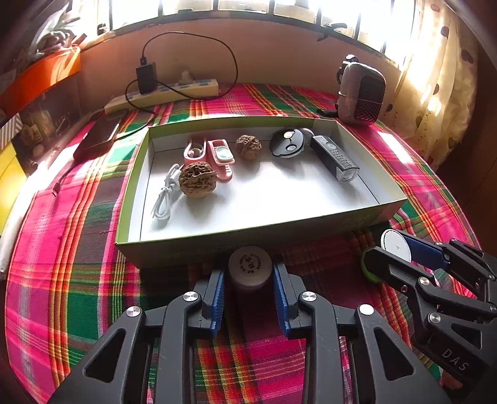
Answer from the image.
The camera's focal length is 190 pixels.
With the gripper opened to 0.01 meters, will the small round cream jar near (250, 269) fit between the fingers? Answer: No.
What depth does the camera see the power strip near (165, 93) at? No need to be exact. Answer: Approximately 31 centimeters.
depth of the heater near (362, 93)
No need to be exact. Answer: Approximately 25 centimeters.
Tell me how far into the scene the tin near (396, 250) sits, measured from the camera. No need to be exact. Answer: Approximately 10 centimeters.
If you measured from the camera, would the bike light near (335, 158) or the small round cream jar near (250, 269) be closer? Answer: The small round cream jar.
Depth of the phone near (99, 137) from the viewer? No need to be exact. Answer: Approximately 21 centimeters.
